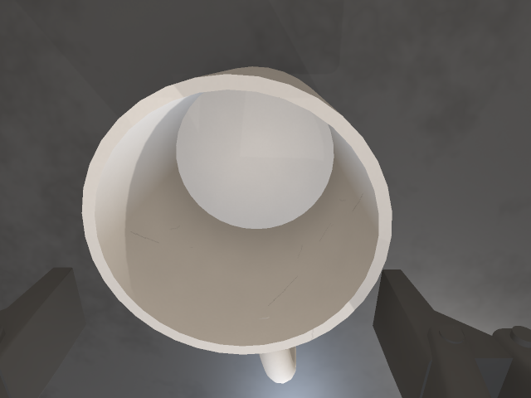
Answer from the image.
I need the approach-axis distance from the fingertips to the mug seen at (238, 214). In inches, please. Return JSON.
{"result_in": 2.5}

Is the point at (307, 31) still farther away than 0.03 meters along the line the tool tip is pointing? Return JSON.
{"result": true}

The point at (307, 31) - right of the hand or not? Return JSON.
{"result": true}

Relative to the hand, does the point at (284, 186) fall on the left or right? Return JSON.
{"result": "right"}

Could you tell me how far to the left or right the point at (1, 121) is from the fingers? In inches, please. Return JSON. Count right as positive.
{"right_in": -4.1}

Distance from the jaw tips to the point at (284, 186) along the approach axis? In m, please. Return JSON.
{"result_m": 0.063}

